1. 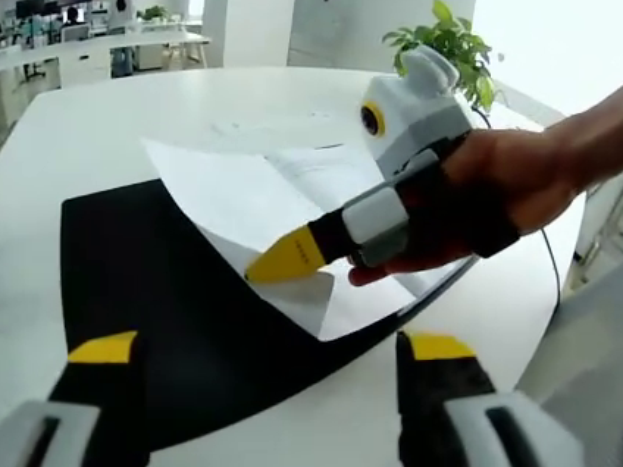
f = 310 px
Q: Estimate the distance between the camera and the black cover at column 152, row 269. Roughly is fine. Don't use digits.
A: twenty-six centimetres
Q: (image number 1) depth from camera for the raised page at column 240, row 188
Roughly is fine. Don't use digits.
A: thirty-eight centimetres
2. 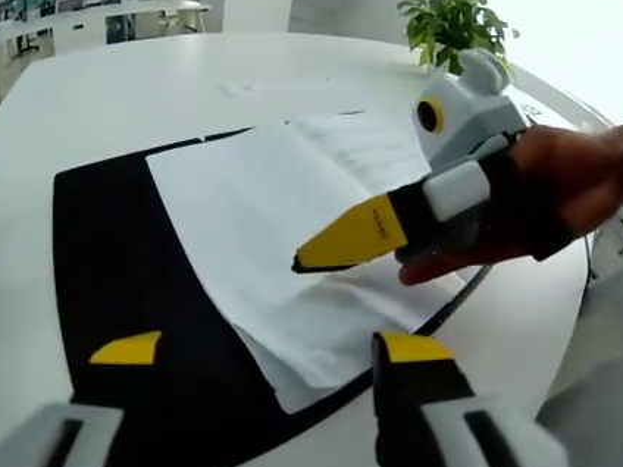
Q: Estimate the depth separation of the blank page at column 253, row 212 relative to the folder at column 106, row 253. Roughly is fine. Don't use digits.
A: six centimetres
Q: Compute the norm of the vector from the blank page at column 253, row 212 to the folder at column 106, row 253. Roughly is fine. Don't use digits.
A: thirteen centimetres
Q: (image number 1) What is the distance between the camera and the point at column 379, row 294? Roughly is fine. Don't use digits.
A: twenty-eight centimetres
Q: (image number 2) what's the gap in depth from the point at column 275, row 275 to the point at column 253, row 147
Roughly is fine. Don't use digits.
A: eleven centimetres
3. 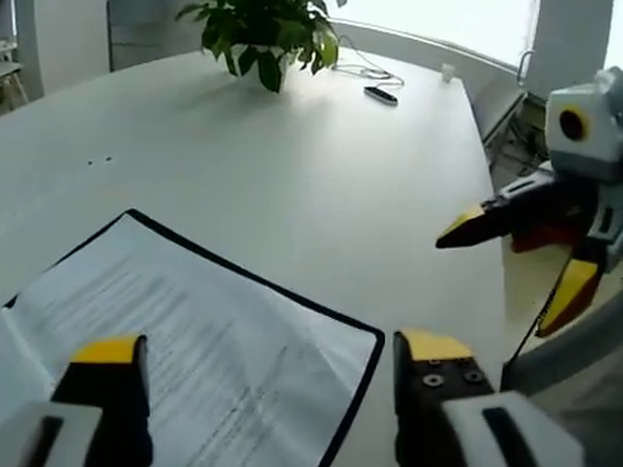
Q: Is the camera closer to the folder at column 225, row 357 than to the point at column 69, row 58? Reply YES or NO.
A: YES
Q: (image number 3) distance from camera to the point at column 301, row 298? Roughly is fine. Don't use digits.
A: twenty-nine centimetres
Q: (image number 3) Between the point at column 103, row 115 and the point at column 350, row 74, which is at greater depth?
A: the point at column 350, row 74
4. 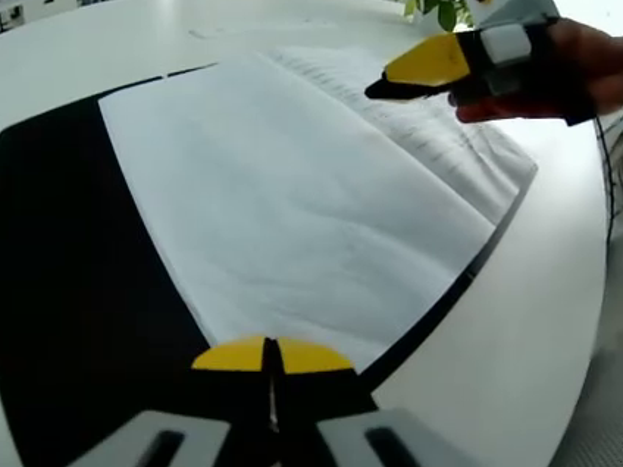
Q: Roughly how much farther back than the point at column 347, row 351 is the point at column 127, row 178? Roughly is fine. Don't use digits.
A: four centimetres
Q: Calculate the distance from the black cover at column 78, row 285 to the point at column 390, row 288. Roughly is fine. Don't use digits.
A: sixteen centimetres
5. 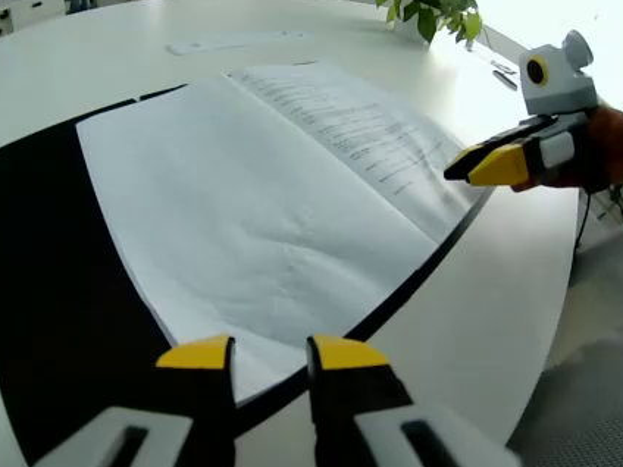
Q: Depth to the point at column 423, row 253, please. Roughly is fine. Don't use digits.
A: twenty-two centimetres
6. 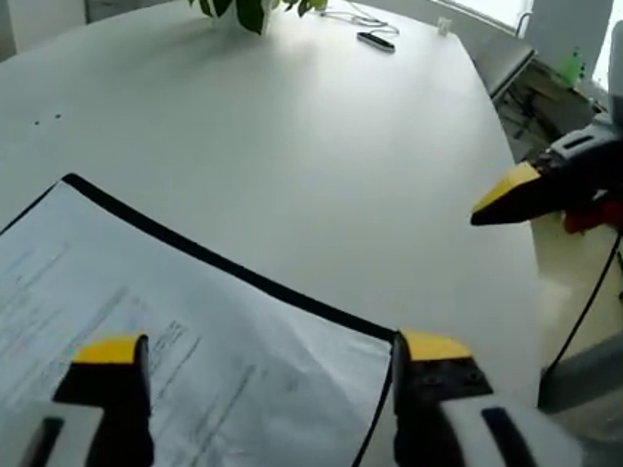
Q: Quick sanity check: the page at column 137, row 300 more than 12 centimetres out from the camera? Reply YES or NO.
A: YES
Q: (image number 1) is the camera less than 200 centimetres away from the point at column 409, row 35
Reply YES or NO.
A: YES
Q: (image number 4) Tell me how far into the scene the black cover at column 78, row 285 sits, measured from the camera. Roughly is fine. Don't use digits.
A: twelve centimetres
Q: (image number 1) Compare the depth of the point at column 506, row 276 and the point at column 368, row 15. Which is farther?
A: the point at column 368, row 15
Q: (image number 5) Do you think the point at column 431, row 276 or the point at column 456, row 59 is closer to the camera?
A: the point at column 431, row 276
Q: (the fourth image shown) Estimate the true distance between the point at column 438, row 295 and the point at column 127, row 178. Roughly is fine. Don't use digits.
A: twenty centimetres
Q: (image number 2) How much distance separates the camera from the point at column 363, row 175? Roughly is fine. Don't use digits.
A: thirty-four centimetres
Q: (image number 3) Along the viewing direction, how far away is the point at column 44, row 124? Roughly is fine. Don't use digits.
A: forty-eight centimetres
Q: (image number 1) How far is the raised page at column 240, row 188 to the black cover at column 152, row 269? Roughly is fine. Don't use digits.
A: sixteen centimetres
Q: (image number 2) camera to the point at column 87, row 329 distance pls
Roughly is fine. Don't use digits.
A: sixteen centimetres
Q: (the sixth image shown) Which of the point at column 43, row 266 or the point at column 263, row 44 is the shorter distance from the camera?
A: the point at column 43, row 266
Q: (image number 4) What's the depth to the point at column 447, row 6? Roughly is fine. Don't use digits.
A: sixty-one centimetres
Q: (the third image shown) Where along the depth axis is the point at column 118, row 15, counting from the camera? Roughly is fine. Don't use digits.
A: two hundred sixteen centimetres
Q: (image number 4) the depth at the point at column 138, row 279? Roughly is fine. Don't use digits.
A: thirteen centimetres
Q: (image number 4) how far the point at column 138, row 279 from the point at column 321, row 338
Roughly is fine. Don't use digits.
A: nine centimetres
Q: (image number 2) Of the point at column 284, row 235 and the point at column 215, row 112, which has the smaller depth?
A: the point at column 284, row 235
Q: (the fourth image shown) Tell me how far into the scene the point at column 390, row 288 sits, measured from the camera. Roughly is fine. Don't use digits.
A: fifteen centimetres
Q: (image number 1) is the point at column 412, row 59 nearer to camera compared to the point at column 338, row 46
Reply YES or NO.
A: YES
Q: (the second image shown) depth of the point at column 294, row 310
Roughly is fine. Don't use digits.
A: twenty-one centimetres
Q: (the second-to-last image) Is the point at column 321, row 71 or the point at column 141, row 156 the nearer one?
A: the point at column 141, row 156
